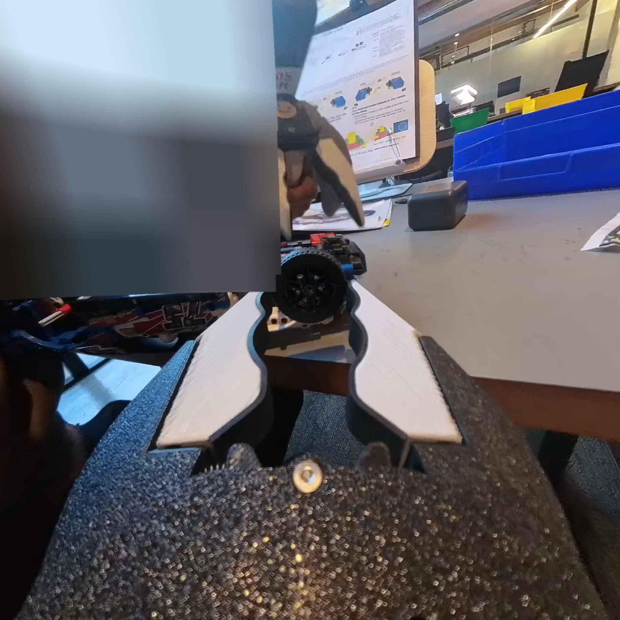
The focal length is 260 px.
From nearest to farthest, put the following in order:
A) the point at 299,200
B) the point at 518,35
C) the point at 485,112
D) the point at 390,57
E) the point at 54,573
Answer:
1. the point at 54,573
2. the point at 299,200
3. the point at 390,57
4. the point at 485,112
5. the point at 518,35

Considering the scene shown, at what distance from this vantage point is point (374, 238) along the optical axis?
1.256 ft

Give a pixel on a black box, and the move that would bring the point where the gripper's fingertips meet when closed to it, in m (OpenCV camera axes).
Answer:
[436, 204], offset (0.162, -0.120, 0.179)

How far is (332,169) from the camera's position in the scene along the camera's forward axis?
24.8 centimetres

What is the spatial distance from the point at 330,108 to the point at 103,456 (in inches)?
31.31

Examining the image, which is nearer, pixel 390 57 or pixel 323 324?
pixel 323 324

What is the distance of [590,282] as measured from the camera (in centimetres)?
17.7

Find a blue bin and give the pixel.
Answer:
(536, 151)

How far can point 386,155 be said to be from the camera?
59.2 centimetres

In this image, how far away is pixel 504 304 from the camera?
7.02 inches

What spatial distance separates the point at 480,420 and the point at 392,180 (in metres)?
0.765

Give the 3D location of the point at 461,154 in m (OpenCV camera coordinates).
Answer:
(0.251, -0.258, 0.430)

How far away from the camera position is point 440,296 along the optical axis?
20.6 centimetres

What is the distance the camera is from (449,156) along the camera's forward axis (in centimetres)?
156.7

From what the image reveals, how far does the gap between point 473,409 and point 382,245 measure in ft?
1.004

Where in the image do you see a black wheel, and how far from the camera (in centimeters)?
(312, 292), 14.4 centimeters

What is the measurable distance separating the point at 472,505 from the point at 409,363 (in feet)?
0.132

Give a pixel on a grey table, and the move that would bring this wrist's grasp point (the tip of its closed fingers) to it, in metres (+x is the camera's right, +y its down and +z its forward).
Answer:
[470, 302], offset (0.118, 0.008, 0.038)

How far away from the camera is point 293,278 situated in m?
0.142

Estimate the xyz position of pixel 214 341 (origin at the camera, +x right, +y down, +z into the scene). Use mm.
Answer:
(-34, 11, 92)

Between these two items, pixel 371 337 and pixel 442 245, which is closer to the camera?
pixel 371 337
